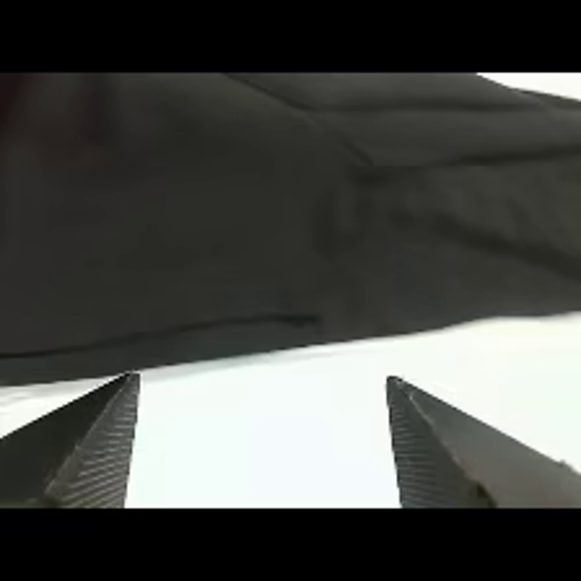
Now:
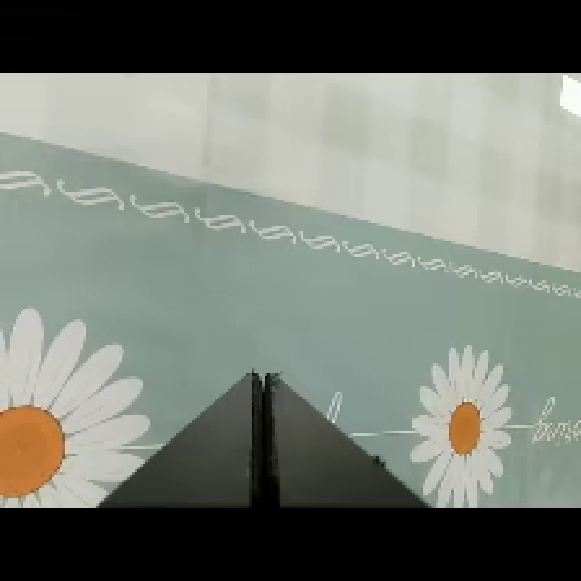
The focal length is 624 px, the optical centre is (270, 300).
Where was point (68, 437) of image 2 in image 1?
out of view
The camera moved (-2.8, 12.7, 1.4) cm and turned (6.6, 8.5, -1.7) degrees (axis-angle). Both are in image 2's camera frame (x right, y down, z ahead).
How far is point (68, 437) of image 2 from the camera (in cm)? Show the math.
Same point in image 1: out of view, so can't triangulate
Depth ≈ 27.6 cm
